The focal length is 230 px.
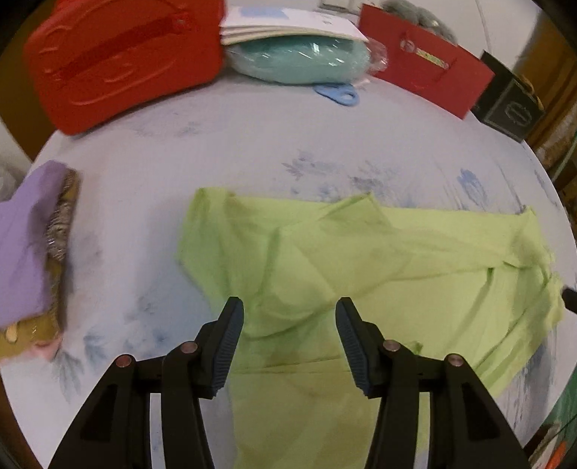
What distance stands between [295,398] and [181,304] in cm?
12.3

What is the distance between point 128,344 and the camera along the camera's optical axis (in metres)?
0.157

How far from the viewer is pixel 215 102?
0.294m

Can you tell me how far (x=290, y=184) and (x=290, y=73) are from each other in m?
0.194

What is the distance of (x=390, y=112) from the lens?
321 mm

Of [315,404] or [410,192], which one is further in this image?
[410,192]

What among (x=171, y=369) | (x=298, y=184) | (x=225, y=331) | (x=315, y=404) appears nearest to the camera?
(x=171, y=369)

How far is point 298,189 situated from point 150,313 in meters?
0.189

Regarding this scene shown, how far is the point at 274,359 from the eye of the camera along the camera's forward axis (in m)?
0.154

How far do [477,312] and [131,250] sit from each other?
375mm

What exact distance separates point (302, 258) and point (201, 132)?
0.701 ft

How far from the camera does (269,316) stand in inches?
6.41

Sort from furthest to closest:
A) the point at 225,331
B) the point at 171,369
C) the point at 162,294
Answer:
the point at 162,294 → the point at 225,331 → the point at 171,369

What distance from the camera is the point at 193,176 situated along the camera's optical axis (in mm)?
235

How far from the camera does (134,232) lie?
0.203 metres

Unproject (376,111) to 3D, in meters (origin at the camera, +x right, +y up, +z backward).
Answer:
(0.140, 0.199, -0.315)

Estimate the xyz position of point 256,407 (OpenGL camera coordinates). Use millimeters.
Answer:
(-25, -132, -139)

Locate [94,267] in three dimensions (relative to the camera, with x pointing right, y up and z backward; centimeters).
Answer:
(-21.1, -3.3, -18.2)

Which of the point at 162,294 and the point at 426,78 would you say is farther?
the point at 426,78

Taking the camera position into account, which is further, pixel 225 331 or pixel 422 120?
pixel 422 120

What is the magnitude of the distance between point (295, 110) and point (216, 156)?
13.4 cm

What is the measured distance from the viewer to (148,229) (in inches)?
8.11

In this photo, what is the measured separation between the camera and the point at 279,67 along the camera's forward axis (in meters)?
0.273
